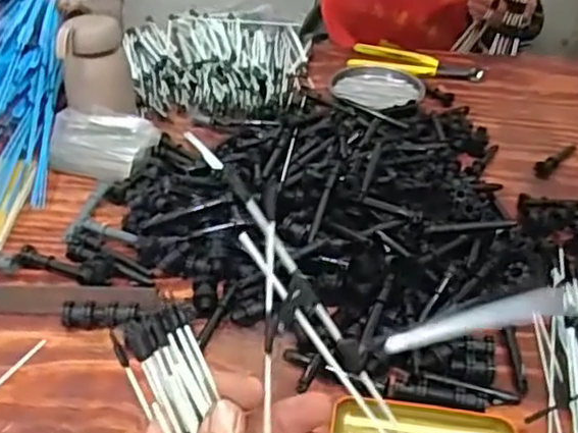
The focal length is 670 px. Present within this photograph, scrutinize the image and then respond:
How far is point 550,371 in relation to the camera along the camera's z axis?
1.933 feet

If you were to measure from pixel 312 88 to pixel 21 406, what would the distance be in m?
0.602

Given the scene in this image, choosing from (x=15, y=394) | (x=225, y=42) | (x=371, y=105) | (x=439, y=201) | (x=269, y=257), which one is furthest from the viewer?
(x=225, y=42)

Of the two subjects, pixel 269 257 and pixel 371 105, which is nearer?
pixel 269 257

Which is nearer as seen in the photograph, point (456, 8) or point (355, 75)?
point (355, 75)

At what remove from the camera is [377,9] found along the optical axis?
1387 mm

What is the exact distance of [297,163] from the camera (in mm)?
772

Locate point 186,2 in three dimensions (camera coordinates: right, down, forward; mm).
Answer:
(-301, -628, 2005)

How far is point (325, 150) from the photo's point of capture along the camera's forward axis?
790mm

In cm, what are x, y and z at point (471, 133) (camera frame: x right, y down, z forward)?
(24.2, -10.9, 88.5)

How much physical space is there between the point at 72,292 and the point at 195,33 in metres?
0.604

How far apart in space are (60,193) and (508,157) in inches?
22.10

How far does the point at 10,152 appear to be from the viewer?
0.778m

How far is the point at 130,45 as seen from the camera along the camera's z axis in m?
1.092

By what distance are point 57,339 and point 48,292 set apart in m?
0.056

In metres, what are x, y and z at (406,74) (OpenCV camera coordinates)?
(0.184, -0.221, 1.049)

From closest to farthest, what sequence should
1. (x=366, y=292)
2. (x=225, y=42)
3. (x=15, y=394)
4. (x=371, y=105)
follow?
(x=15, y=394), (x=366, y=292), (x=371, y=105), (x=225, y=42)

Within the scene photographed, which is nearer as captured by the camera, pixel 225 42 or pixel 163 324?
pixel 163 324

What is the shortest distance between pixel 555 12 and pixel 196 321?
6.219 ft

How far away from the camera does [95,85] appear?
2.749ft

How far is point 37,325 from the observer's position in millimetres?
618

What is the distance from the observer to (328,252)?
65.1cm

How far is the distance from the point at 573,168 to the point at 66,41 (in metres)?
0.647
